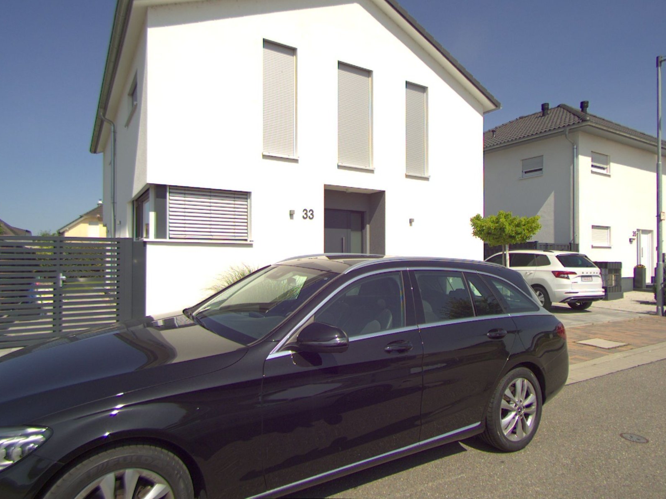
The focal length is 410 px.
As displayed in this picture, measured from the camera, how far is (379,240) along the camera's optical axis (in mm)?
9986

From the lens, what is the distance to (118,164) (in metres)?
10.3

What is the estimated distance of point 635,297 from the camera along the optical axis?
14.6m

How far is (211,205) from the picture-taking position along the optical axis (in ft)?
25.2

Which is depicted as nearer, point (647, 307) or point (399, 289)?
point (399, 289)

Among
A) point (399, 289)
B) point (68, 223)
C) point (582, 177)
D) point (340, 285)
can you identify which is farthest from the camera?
point (68, 223)

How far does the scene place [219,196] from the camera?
777cm

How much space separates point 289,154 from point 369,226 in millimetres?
2976

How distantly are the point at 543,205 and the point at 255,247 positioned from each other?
1265 centimetres

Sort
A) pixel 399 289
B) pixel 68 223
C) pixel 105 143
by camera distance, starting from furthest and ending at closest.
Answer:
pixel 68 223 → pixel 105 143 → pixel 399 289

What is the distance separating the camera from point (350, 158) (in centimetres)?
954

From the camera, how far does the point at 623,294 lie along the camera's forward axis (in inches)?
587

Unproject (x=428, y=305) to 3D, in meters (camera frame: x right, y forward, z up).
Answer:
(0.73, 3.24, -0.42)

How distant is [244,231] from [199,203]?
101 cm

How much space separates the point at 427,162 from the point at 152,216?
22.6ft

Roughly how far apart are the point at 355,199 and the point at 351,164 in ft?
3.42

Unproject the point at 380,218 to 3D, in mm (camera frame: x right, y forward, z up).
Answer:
(1126, 9982, 706)

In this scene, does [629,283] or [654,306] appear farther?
[629,283]

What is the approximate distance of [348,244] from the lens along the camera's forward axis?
33.5 ft

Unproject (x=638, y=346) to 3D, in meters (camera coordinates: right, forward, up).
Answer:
(5.02, 7.04, -1.53)

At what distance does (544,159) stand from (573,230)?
2881 mm

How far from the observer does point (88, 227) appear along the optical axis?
148 ft

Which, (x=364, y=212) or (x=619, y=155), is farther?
(x=619, y=155)
